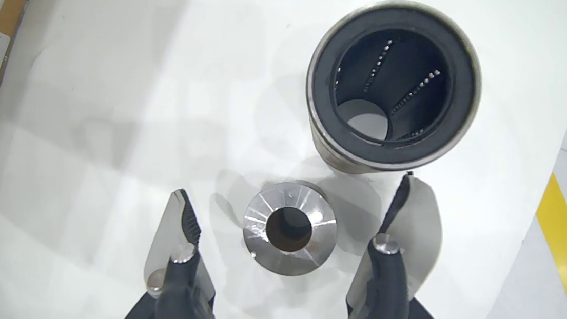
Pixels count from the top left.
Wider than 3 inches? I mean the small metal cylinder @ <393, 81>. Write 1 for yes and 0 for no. 0
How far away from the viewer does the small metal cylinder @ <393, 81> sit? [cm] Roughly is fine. The camera sees the small metal cylinder @ <393, 81> at a depth of 10 centimeters.
